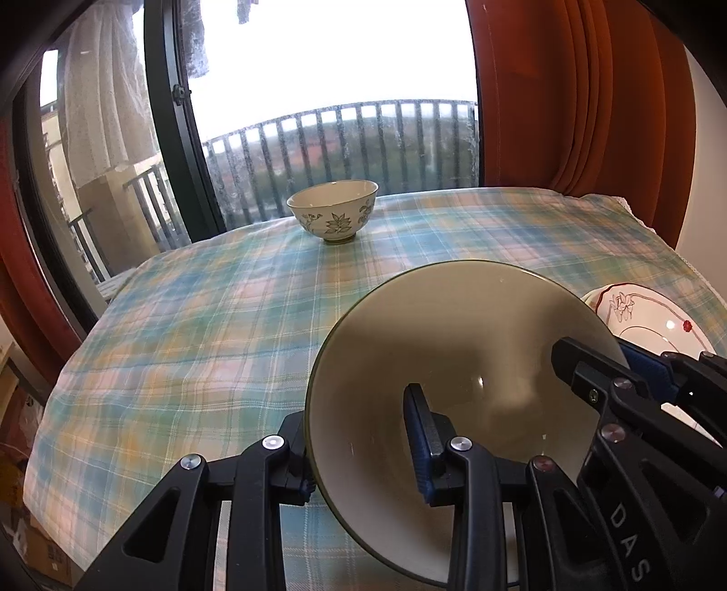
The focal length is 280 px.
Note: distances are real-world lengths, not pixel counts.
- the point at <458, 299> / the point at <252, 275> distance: 29.1 cm.
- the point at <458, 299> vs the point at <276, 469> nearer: The point at <276, 469>.
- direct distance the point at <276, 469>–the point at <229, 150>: 71.3 cm.
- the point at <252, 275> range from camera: 34.0 cm.
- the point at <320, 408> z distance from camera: 8.7 cm.
